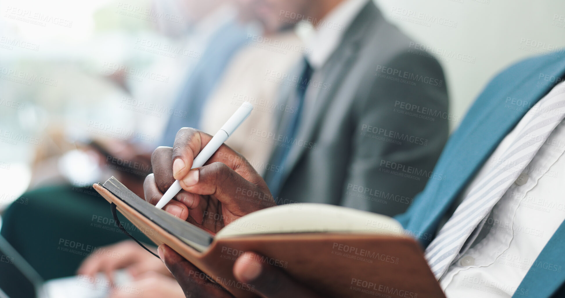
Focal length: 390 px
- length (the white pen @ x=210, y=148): 135 mm.
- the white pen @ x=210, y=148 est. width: 10 mm.
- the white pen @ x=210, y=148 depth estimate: 381 mm.
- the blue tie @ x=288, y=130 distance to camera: 862 mm.
